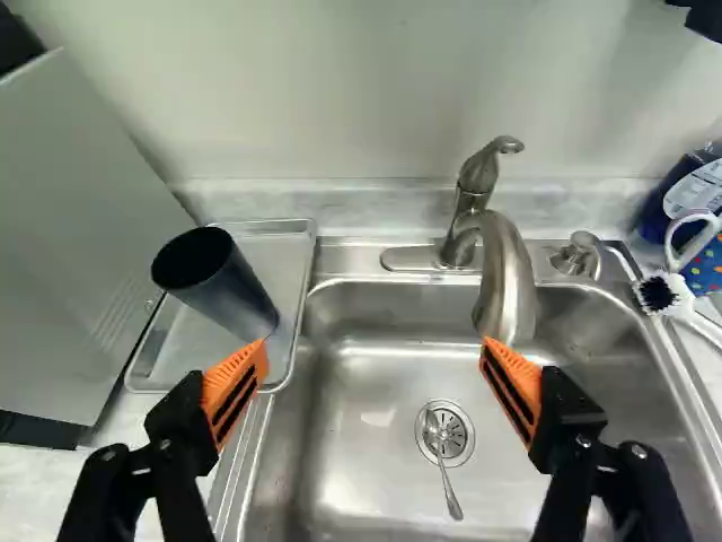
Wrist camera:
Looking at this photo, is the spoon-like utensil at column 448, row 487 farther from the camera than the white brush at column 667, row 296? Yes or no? yes
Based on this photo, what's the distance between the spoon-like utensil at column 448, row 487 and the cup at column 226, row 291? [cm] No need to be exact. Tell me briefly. Looks like 49 centimeters.
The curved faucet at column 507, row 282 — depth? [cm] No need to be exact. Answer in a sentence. The curved faucet at column 507, row 282 sits about 22 centimeters away.
